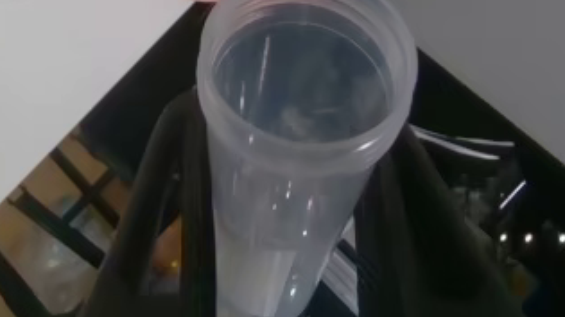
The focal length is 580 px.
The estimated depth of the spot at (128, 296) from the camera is 3.2 inches.
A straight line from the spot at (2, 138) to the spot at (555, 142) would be 22.5 inches long.
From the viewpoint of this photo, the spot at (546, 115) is 24.6 inches away.
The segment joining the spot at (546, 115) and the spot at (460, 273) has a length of 23.5 inches.
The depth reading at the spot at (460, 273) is 3.4 inches.
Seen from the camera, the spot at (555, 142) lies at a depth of 26.1 inches.
